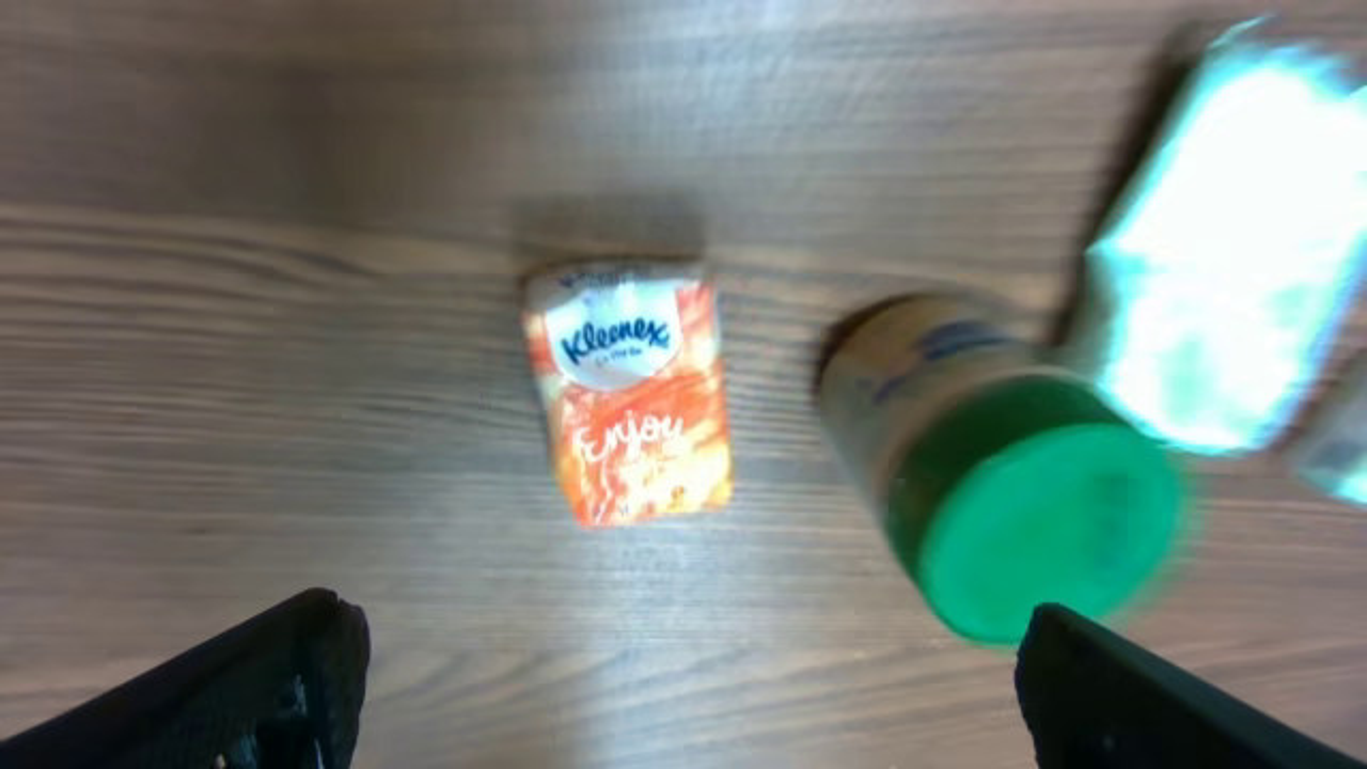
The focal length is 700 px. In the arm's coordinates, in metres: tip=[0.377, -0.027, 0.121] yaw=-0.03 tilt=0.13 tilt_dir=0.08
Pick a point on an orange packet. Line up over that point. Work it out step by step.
Orange packet: at (620, 317)
Going straight down, the gripper lands at: (634, 352)
Offset right in the picture ~ -0.003 m
Offset up in the picture ~ 0.011 m
Picture right, in the arm's axes = (cos(yaw), sin(yaw)) = (cos(-0.03), sin(-0.03)) = (1.000, -0.030)
Picture up, in the arm's axes = (-sin(yaw), cos(yaw)) = (0.030, 1.000)
Move = offset right * picture right + offset up * picture up = -0.003 * (1.000, -0.030) + 0.011 * (0.030, 1.000) = (-0.003, 0.011) m
New position = tip + move = (0.377, -0.027) + (-0.003, 0.011) = (0.374, -0.016) m
Length of the move = sqrt((-0.003)**2 + 0.011**2) = 0.011 m
Lined up to begin with (within 0.02 m)? 0.011 < 0.02, so yes
